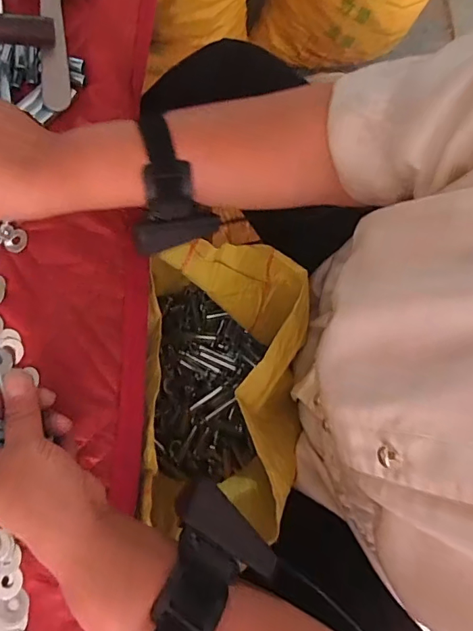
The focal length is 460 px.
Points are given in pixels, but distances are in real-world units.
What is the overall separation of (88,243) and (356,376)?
241 mm

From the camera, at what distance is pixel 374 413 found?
277 mm

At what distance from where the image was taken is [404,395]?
262mm

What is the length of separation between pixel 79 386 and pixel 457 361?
267 millimetres

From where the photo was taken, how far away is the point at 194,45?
77.2cm

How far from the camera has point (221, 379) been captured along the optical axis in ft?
1.833

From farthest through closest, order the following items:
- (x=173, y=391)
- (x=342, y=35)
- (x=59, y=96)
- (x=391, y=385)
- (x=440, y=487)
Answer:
(x=342, y=35) → (x=173, y=391) → (x=59, y=96) → (x=391, y=385) → (x=440, y=487)

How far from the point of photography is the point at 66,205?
31.9cm

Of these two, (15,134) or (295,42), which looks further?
(295,42)

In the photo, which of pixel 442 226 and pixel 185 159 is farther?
pixel 185 159

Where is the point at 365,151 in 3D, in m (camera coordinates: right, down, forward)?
(0.082, -0.110, 0.302)

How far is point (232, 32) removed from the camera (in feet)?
2.642

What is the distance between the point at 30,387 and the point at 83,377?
0.063 metres

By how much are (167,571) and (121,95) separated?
1.301 feet

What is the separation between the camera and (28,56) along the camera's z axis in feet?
1.310

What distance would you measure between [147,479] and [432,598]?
209 millimetres

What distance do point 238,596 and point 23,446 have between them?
0.156 m

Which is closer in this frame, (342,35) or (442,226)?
(442,226)

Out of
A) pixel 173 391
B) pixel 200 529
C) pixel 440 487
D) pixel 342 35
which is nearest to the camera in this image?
pixel 440 487

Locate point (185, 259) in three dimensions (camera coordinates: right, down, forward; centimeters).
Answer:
(-5.2, -5.7, 43.5)

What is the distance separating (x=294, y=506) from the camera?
44.4 cm

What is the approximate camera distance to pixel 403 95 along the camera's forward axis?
276mm

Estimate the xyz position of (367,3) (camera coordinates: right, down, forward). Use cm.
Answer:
(22.3, -54.2, 76.0)
